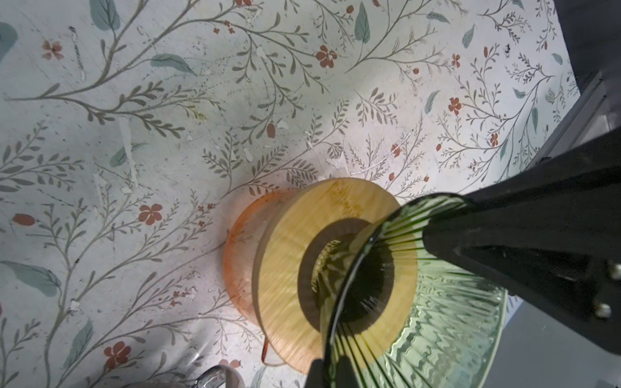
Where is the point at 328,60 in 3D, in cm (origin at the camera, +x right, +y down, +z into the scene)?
(1.7, -10.7, 26.1)

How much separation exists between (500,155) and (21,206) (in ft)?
1.467

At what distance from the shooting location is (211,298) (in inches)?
8.79

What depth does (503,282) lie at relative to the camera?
4.70 inches

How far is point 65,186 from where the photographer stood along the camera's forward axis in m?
0.188

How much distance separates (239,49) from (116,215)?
0.138m

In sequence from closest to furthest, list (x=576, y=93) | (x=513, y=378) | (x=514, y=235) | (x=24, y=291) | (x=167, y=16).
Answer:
(x=514, y=235) < (x=24, y=291) < (x=167, y=16) < (x=513, y=378) < (x=576, y=93)

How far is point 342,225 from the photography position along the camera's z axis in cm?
15.5

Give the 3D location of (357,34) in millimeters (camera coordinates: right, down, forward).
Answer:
(44, -135, 272)

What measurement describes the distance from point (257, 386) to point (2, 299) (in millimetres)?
170

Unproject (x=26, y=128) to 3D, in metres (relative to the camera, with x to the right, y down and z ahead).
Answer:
(-0.160, -0.034, 0.181)

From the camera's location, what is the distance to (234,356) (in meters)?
0.231

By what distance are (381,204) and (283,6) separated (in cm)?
17.5

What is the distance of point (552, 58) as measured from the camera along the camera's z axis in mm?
406

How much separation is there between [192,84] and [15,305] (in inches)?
6.36

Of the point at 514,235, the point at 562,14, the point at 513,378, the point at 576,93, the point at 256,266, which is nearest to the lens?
the point at 514,235

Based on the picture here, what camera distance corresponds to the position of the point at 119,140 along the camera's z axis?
0.654 ft

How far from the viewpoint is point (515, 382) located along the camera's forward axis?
0.385 metres

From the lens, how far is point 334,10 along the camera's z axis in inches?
10.33

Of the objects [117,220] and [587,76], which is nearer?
[117,220]

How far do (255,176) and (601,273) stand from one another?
0.667ft

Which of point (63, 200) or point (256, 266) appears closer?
point (256, 266)

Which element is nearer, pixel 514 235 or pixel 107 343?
pixel 514 235
